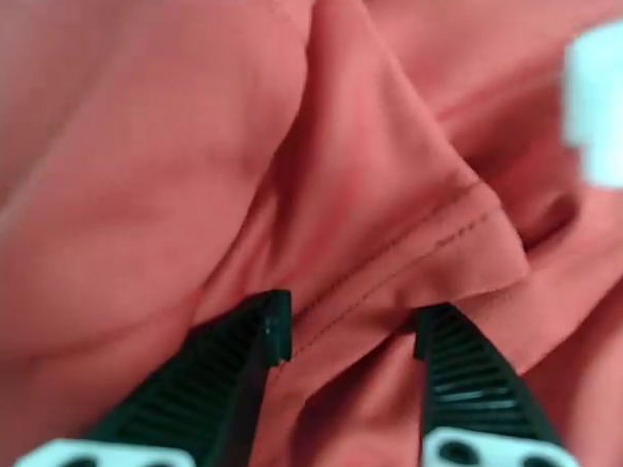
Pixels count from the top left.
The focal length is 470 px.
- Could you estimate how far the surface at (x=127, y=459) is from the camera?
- It's about 74 mm away.
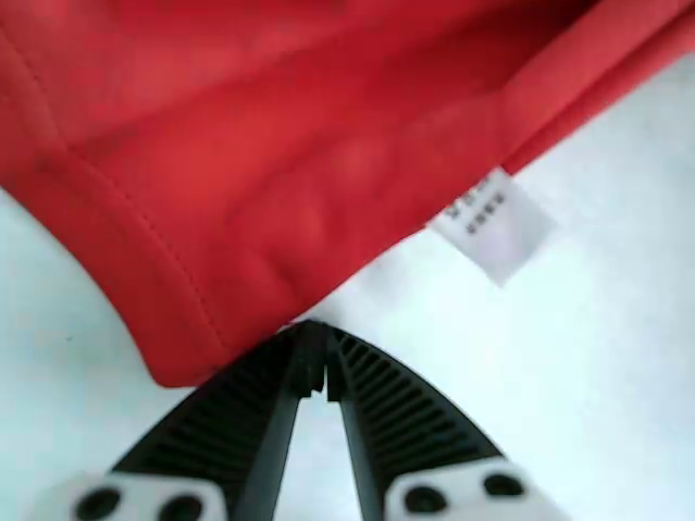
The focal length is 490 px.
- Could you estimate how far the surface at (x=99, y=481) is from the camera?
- It's about 75 mm away.
